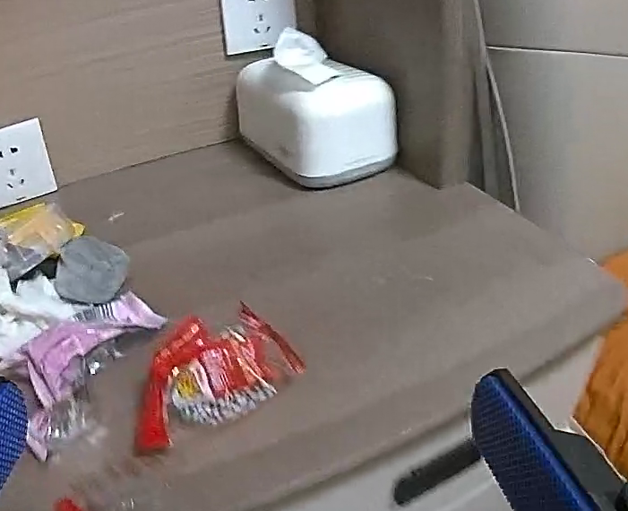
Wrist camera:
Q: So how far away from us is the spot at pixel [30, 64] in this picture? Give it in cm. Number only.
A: 47.5
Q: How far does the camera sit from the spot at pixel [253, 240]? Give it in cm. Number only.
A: 44.5
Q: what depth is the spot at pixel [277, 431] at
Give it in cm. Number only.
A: 28.4
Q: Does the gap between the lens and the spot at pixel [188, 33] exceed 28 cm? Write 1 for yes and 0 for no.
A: 1
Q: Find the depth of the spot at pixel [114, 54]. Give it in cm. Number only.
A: 51.3
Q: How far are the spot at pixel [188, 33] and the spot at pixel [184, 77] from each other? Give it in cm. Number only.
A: 4.9
